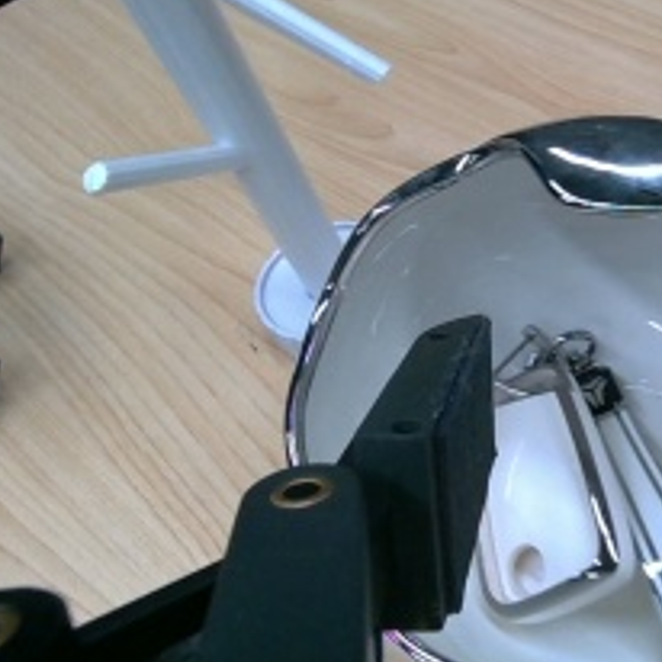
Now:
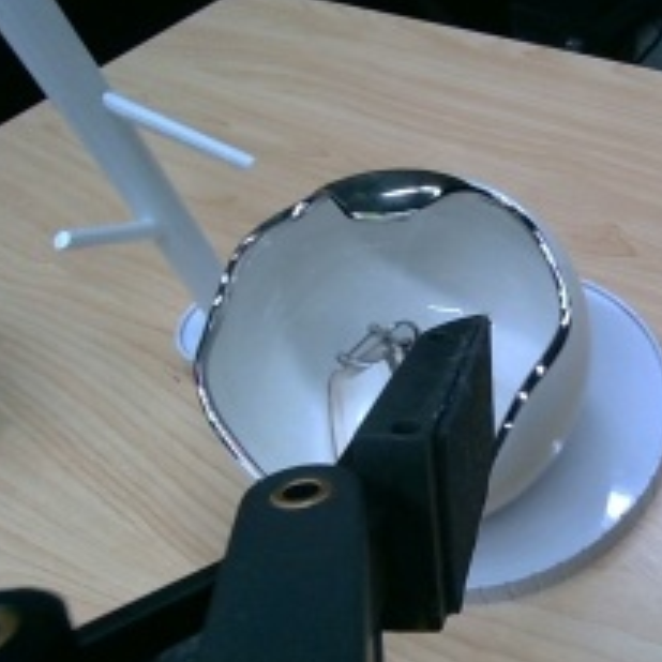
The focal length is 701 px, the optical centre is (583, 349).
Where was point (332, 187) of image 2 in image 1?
[524, 138]
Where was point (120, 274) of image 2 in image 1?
[190, 189]
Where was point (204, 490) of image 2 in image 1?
hidden
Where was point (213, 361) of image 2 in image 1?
[315, 402]
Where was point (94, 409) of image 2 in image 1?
[149, 376]
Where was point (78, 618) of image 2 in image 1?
out of view
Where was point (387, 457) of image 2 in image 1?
on the gripper
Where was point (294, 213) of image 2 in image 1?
[455, 170]
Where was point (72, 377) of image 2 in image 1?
[125, 325]
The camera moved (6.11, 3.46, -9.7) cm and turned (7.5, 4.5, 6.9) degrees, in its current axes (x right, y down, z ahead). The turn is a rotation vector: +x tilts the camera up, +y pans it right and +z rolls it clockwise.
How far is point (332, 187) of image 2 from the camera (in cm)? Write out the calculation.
Same point in image 1: (524, 138)
Lens distortion: small
Without the rotation = (524, 138) rotated by (-7.5, -4.5, -6.9) degrees = (452, 245)
Parallax in x = 452 − 332 = 120 px
Pixels from centre = 452 − 583 = -131 px
Depth = (focal length × move right − pixels from centre × move ahead) / parallax = (701 × 6.11 − (-131) × (-9.7)) / 120 = (4283.11 − 1270.7) / 120 = 3012.41 / 120 = 25.1 cm
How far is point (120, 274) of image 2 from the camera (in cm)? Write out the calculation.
Same point in image 1: (190, 189)
Lens distortion: small
Without the rotation = (190, 189) rotated by (-7.5, -4.5, -6.9) degrees = (110, 330)
Parallax in y = 330 − 274 = 56 px
Pixels from centre = 330 − 349 = -19 px
Depth = (focal length × move down − pixels from centre × move ahead) / parallax = (701 × 3.46 − (-19) × (-9.7)) / 56 = (2425.46 − 184.3) / 56 = 2241.16 / 56 = 40.0 cm
